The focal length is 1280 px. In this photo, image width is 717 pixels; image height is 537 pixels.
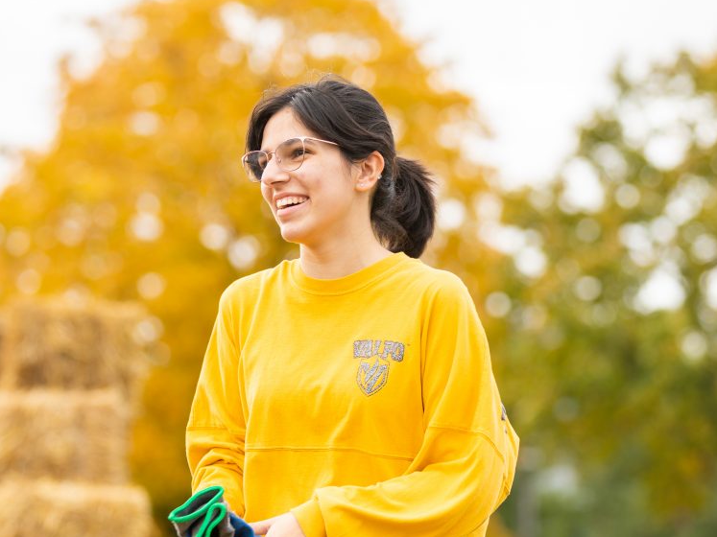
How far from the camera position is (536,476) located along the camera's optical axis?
4385 cm

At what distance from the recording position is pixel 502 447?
2.47 metres

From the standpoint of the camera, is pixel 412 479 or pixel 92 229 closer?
pixel 412 479

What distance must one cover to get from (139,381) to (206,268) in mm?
6749

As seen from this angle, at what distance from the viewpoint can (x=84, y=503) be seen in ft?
27.7

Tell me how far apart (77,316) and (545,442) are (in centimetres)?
1644

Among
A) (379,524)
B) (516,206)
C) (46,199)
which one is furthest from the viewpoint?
(516,206)

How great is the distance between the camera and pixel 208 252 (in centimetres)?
1730

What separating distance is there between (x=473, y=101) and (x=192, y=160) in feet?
13.8

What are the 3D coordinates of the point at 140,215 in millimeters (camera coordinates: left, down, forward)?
(2982, -729, 17481)

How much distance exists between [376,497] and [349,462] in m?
0.15

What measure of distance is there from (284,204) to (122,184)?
15.2 metres

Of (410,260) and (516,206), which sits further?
(516,206)

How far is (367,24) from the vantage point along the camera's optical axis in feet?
60.8

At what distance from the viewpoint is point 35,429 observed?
351 inches

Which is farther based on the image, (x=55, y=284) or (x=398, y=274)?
(x=55, y=284)

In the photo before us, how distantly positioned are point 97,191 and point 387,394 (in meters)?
14.5

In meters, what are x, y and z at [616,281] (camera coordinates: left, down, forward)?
(-4.49, 0.23, 22.36)

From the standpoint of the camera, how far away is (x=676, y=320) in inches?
831

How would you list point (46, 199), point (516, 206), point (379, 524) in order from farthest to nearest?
point (516, 206) > point (46, 199) > point (379, 524)

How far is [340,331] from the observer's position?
2.57 meters

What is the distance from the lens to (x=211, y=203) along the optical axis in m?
17.8

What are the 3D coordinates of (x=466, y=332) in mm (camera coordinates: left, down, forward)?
(-209, 123, 2469)
